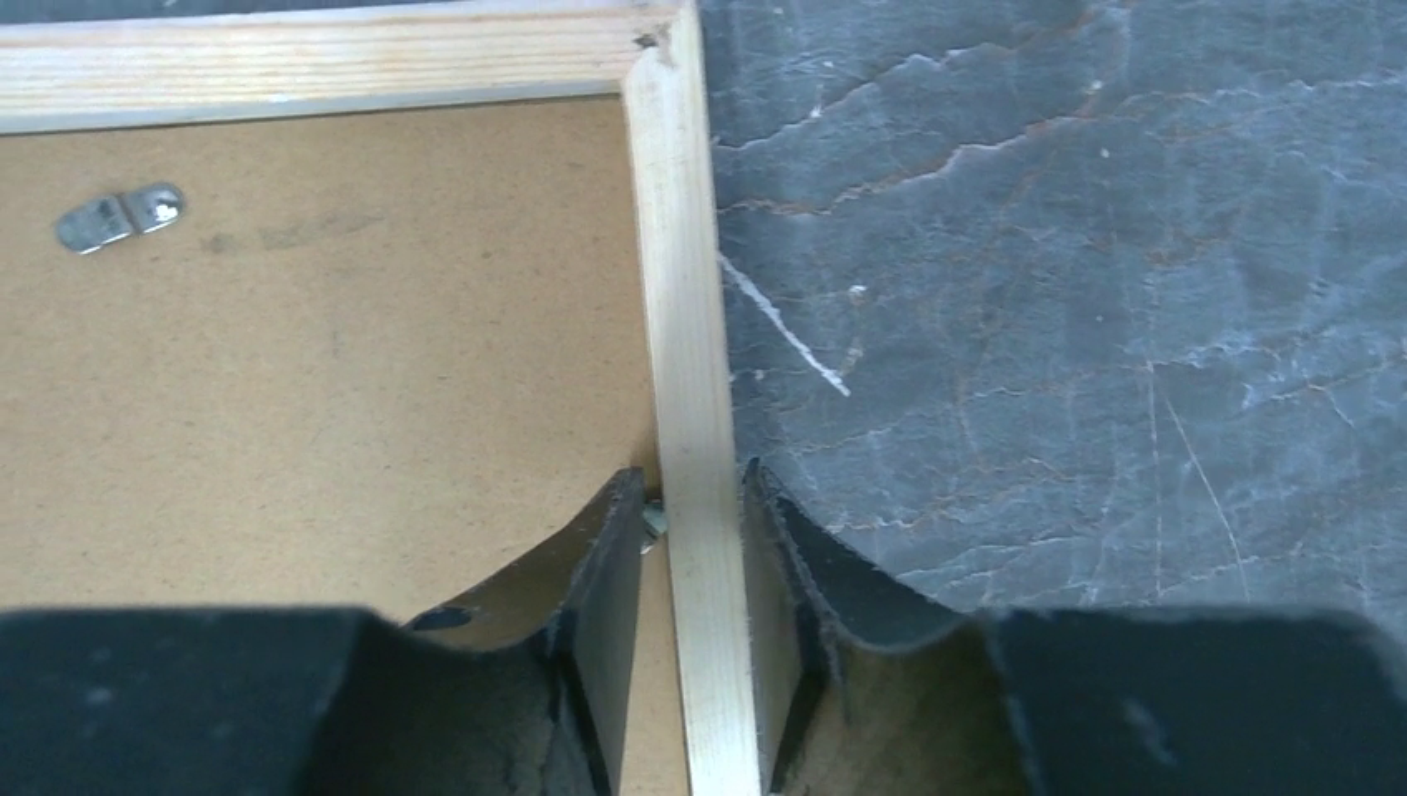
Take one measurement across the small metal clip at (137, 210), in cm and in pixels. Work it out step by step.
Actual size: about 2.5 cm
Opposite edges: (58, 237), (182, 195)
Size in the image = sqrt((182 - 58)^2 + (237 - 195)^2) = 131 px
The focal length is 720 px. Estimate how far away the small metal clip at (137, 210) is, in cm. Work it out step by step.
Depth = focal length * actual size / size in the image = 720 * 2.5 / 131 = 13.7 cm
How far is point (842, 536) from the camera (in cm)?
17.2
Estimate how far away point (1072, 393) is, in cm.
17.1
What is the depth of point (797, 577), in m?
0.087
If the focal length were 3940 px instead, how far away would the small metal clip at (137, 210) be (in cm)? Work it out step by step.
Depth = focal length * actual size / size in the image = 3940 * 2.5 / 131 = 75.2 cm
